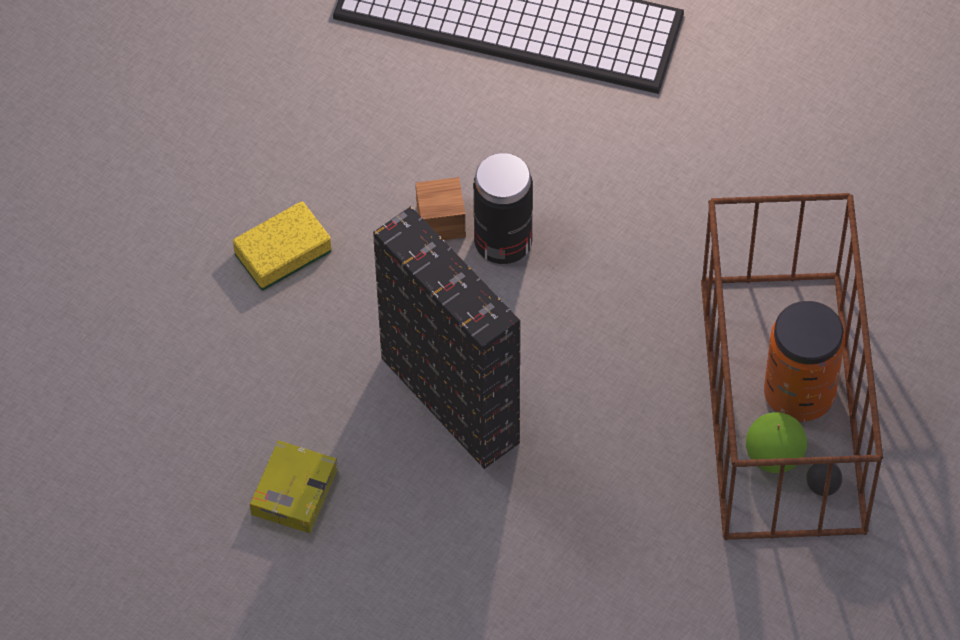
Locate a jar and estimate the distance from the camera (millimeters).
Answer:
(503, 208), 4049 millimeters

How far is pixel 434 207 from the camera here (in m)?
4.14

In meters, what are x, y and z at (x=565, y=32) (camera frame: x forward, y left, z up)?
(4.322, -0.110, 0.369)

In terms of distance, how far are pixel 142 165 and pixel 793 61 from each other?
841 mm

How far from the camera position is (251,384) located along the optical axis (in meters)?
4.08

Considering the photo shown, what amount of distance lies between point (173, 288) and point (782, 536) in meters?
0.81

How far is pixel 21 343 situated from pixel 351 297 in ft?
1.33

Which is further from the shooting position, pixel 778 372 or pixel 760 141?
pixel 760 141

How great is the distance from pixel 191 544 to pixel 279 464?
140 mm

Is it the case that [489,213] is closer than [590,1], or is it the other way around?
[489,213]

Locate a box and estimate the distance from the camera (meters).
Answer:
(293, 486), 3.974 meters

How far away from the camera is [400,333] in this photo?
397.8 cm

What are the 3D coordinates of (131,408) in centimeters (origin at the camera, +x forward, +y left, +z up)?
(406.3, 42.0, -10.7)

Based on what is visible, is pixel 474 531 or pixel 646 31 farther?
pixel 646 31

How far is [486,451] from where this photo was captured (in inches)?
156.81

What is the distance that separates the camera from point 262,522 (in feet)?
13.07

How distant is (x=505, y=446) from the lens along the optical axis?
401.1 centimetres

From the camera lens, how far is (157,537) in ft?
13.04

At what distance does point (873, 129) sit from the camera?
13.982 ft
